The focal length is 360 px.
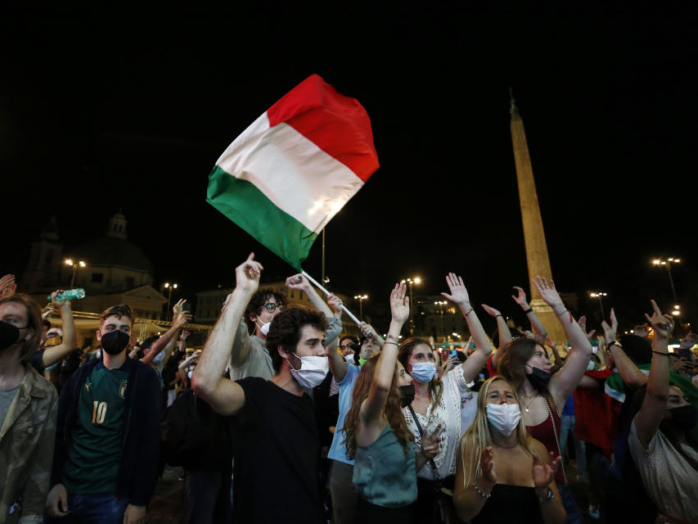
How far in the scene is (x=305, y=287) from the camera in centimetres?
356

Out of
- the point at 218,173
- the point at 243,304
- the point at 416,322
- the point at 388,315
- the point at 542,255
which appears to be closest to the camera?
the point at 243,304

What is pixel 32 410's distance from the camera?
263 cm

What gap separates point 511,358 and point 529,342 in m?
0.25

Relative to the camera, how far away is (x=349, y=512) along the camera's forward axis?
3.14m

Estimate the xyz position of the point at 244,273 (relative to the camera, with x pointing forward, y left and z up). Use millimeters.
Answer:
(2188, 648, -65)

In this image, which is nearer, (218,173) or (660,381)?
(660,381)

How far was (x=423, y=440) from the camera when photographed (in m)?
2.93

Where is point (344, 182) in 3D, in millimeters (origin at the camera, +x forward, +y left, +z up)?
(4684, 75, 1031)

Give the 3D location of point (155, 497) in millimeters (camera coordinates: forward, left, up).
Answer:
(6179, 3407, -4112)

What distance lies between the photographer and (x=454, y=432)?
354 cm

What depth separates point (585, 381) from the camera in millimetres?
4834

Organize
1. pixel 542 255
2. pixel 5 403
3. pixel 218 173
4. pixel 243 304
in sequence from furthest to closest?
pixel 542 255
pixel 218 173
pixel 5 403
pixel 243 304

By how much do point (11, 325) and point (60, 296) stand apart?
1.11m

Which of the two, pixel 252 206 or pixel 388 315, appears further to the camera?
pixel 388 315

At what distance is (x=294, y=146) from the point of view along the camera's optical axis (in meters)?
4.41

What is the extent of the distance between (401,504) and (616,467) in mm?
2660

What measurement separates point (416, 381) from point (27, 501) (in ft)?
10.8

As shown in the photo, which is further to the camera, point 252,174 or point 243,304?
point 252,174

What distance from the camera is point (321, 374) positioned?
2304mm

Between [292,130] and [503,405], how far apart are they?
3655 millimetres

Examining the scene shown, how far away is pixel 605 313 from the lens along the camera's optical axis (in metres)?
47.4

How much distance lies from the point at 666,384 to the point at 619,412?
4.46ft
